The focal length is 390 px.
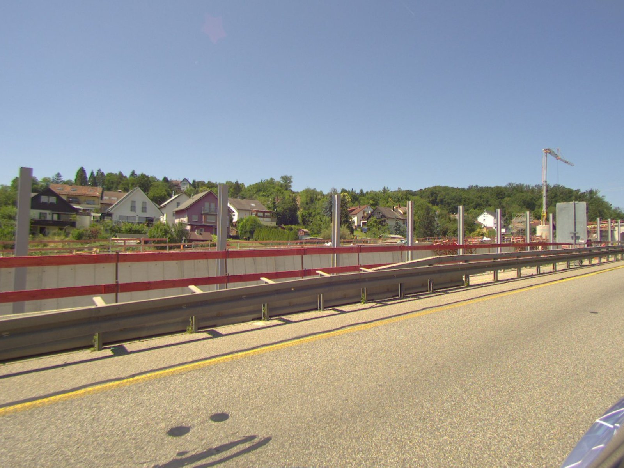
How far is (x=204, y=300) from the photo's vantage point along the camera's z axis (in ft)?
110

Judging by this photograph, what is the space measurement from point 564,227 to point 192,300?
26.9 meters

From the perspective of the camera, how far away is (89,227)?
2649 inches

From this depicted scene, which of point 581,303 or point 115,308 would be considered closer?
point 581,303

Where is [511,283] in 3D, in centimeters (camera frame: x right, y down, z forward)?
(591, 141, 1174)

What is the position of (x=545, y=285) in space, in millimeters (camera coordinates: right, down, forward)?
(6737, 1426, 11490)

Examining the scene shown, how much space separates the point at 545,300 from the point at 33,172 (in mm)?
11723

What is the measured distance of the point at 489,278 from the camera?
1331cm

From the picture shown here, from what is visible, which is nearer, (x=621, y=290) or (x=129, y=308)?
(x=621, y=290)

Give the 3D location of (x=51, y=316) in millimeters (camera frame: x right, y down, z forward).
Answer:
(-17812, 5405, 25861)

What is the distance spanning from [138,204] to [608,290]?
80665 mm

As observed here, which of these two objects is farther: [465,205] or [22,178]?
[465,205]

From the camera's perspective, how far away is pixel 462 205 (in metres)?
21.9

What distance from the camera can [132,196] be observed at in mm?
77517

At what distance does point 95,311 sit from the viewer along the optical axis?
90.9ft

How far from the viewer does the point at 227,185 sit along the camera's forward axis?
11.7 m

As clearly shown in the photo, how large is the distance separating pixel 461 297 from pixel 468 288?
1637mm

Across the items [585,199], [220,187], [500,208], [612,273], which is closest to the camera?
[220,187]

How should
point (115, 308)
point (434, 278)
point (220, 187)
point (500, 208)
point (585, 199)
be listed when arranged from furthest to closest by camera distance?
point (115, 308)
point (500, 208)
point (585, 199)
point (220, 187)
point (434, 278)

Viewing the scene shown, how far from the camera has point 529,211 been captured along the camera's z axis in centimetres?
2860

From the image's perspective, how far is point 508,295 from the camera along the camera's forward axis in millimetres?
9566

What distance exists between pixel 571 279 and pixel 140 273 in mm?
28131

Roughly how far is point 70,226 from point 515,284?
7596 cm
